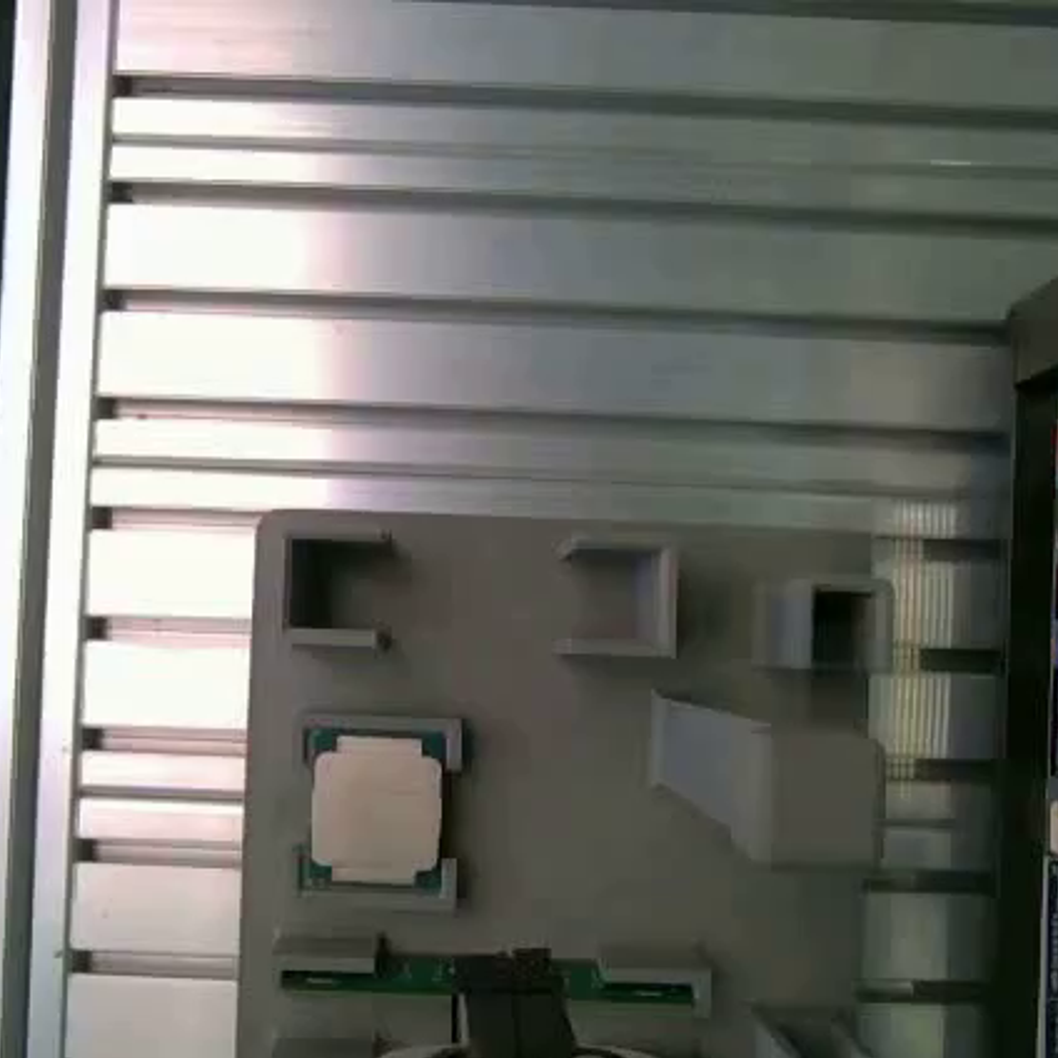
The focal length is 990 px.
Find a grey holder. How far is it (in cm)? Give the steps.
Position in the image: (797, 792)
Edges: (750, 856), (774, 726)
Size in the image = √((774 − 750)² + (856 − 726)²) = 132 px
True size ≈ 2.8 cm
Distance = focal length × true size / size in the image = 990 × 2.8 / 132 = 21.0 cm
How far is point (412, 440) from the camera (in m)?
0.359
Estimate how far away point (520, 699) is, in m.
0.348
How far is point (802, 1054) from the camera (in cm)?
32.6
